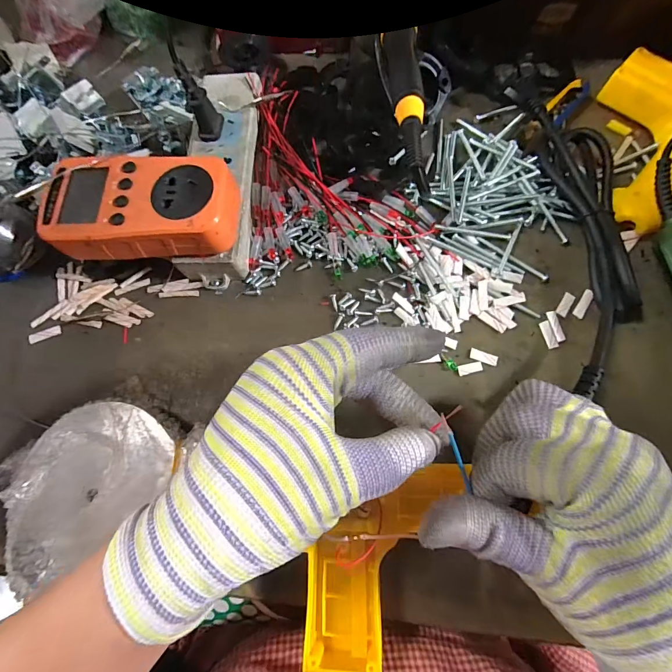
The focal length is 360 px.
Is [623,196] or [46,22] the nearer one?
[623,196]

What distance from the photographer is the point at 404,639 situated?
8.79 inches

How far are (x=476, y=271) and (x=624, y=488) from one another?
184 millimetres

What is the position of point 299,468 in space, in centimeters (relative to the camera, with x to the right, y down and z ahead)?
(-1.4, 5.0, 13.5)

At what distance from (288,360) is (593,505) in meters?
0.13

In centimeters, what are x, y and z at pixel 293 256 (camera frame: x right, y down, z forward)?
(-3.5, -6.5, 29.0)

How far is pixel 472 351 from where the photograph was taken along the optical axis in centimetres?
26.3

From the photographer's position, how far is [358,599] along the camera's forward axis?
212 mm

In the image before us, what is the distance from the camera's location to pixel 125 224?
0.766 feet

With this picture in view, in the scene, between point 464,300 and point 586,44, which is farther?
point 586,44

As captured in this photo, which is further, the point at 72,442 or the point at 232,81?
the point at 232,81

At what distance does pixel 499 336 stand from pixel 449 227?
3.80 inches

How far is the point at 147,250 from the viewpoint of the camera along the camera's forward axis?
0.814ft

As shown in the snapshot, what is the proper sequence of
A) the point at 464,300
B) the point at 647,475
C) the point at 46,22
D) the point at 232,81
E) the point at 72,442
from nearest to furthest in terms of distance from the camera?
the point at 647,475 < the point at 72,442 < the point at 464,300 < the point at 232,81 < the point at 46,22

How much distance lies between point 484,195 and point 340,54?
206mm

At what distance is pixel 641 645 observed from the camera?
12.7cm

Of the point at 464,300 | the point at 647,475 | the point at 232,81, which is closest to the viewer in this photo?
the point at 647,475

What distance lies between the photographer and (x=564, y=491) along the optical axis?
0.457ft

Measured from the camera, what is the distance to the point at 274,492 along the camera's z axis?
0.13m

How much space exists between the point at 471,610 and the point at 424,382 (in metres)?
0.14

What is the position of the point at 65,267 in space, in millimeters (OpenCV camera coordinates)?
(-225, -57, 297)

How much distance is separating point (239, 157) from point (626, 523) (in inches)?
12.50

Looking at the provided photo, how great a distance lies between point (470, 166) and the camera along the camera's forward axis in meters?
0.30
